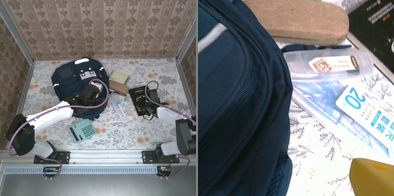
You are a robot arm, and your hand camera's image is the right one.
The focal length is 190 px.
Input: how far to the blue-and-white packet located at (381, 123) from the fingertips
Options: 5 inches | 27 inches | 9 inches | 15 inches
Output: 9 inches
